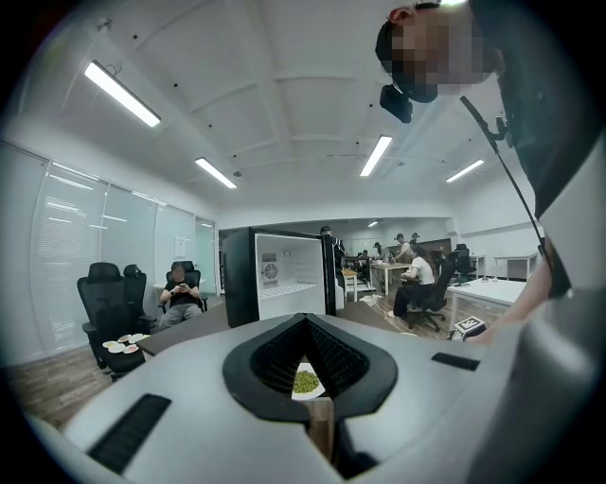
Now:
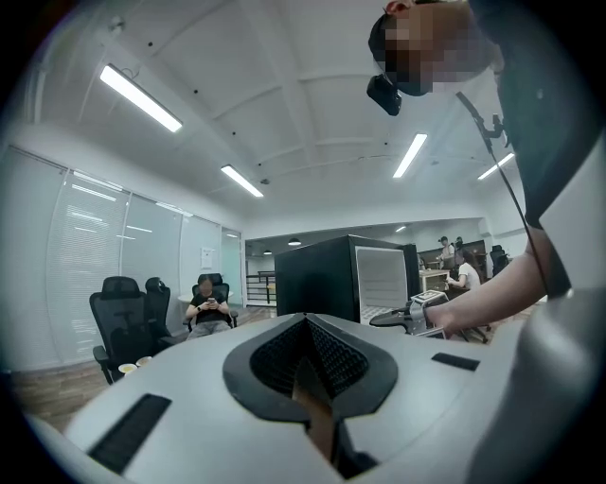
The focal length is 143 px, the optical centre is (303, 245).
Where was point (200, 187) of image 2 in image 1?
[175, 177]
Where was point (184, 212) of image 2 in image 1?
[158, 201]
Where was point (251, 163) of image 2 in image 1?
[226, 154]
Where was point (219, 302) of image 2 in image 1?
[190, 286]
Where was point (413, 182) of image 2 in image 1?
[382, 181]
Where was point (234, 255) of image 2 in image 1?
[207, 245]
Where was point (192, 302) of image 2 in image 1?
[166, 288]
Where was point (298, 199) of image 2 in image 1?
[271, 192]
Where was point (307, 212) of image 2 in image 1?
[279, 204]
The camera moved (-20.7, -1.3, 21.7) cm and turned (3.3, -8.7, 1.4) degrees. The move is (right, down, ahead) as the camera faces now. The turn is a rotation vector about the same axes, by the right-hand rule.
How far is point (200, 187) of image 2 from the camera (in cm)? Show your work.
Same point in image 1: (175, 177)
Lens distortion: too large to triangulate
Estimated depth: about 285.5 cm
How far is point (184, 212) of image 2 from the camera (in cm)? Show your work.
Same point in image 1: (158, 201)
Lens distortion: too large to triangulate
Estimated depth: about 241.8 cm
